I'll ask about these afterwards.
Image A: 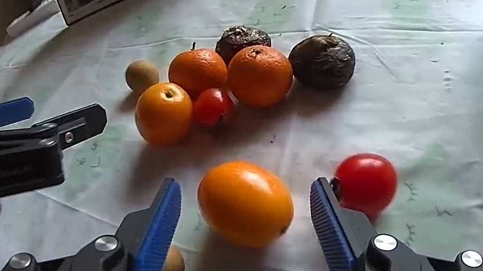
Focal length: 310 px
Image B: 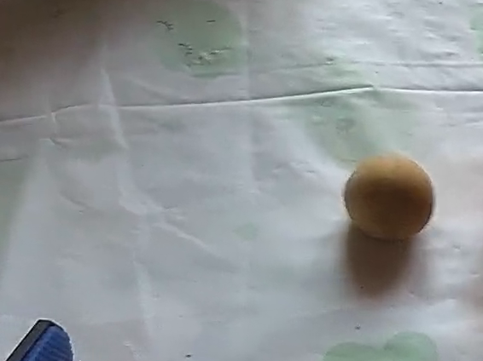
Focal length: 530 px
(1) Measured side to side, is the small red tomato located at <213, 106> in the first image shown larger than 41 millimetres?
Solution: No.
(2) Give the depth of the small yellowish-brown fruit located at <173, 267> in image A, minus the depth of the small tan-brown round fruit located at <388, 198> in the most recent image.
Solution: -32 millimetres.
